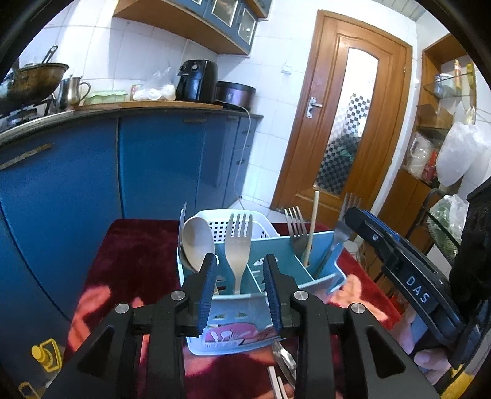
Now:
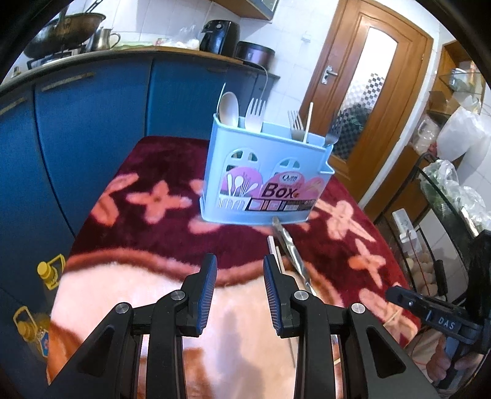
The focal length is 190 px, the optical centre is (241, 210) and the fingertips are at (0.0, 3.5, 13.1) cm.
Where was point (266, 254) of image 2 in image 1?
[268, 388]
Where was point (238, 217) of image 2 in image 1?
[232, 349]
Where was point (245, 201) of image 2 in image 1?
[237, 341]
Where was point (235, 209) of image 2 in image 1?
[226, 346]
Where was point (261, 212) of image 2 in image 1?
[258, 341]
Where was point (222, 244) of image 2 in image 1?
[217, 388]
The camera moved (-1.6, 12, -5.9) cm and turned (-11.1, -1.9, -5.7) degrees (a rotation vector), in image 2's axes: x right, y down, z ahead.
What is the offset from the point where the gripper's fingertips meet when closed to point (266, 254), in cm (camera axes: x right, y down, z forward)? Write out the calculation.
Same point in image 1: (268, 388)
Lens distortion: too large to triangulate
Estimated depth ≈ 24.6 cm
Right of the camera ≈ 3.3 cm
Down from the camera ≈ 5.9 cm
From the fingertips = (right, down, depth) - fingertips = (3.3, 5.9, 24.6) - (0.0, 3.5, 13.1) = (3.3, 2.4, 11.5) cm
Between the fingers? no
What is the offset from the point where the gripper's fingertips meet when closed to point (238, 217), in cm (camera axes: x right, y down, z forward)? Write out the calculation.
Same point in image 1: (232, 349)
Lens distortion: too large to triangulate
Estimated depth ≈ 27.4 cm
Right of the camera = (x - centre x) · depth / focal length = (238 - 241) · 27.4 / 190 = -0.4 cm
Down from the camera = (y - centre y) · depth / focal length = (217 - 210) · 27.4 / 190 = 1.0 cm
From the fingertips = (right, down, depth) - fingertips = (-0.4, 1.0, 27.4) - (0.0, 3.5, 13.1) = (-0.4, -2.5, 14.3) cm
Between the fingers? no
